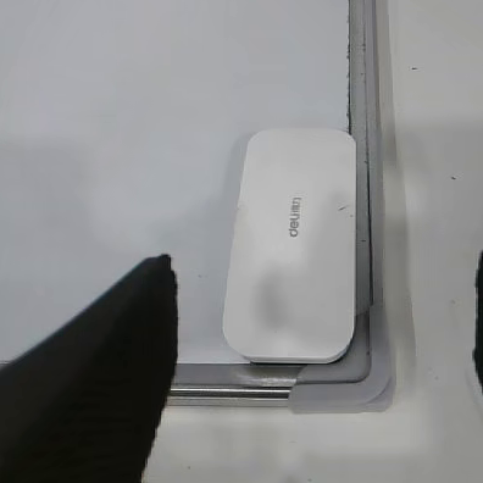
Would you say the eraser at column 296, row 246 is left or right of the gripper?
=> Left.
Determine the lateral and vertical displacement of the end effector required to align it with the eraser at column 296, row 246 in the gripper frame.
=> Left by 11 mm, down by 81 mm.
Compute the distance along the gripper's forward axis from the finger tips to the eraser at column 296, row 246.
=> 148 mm.
